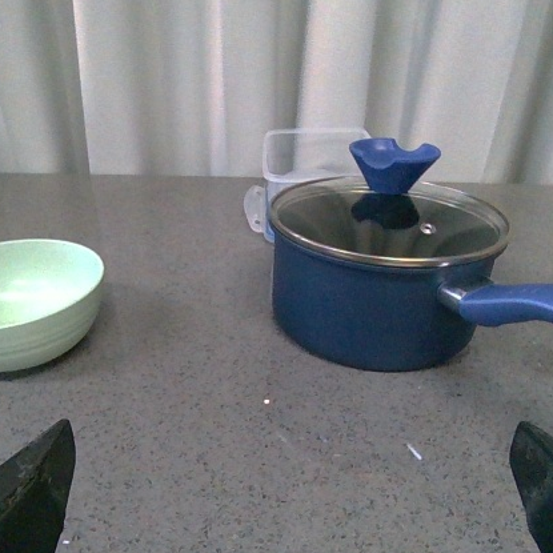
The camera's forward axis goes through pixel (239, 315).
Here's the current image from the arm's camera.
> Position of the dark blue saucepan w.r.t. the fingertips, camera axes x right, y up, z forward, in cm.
(8.1, 4.0, 23.2)
